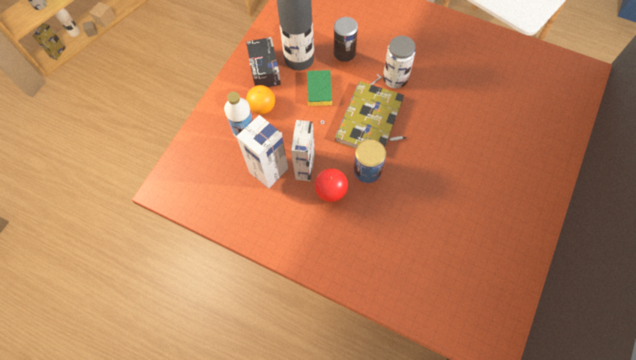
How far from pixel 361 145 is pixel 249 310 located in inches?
42.43

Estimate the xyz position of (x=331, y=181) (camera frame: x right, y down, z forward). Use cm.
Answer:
(3.2, 0.3, 119.4)

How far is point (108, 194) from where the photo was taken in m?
2.211

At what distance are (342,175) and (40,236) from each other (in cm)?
159.8

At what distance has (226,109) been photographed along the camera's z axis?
1227 mm

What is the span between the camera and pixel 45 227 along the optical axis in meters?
2.154

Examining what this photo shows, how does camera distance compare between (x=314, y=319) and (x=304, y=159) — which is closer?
(x=304, y=159)

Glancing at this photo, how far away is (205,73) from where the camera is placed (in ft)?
8.102

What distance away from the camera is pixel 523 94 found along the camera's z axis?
4.500 ft

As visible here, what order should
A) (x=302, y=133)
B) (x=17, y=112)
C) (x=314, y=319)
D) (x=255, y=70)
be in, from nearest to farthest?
(x=302, y=133) < (x=255, y=70) < (x=314, y=319) < (x=17, y=112)

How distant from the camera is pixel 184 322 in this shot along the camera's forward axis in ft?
6.478

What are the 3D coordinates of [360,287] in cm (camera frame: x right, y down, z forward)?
(10.1, 25.7, 116.5)

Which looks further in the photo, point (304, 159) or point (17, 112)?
point (17, 112)

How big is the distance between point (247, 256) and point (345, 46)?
63.5 cm

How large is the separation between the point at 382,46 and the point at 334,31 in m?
0.188

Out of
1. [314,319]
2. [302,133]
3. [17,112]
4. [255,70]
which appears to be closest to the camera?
[302,133]

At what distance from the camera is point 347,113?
4.376 feet

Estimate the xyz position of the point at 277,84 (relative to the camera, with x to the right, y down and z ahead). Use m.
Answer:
(-0.115, -0.274, 1.397)

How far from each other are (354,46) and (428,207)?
50.2cm

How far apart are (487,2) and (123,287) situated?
1923 mm

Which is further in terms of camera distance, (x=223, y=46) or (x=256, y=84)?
(x=223, y=46)

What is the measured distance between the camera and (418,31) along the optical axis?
1470 mm

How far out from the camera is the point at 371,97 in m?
1.354
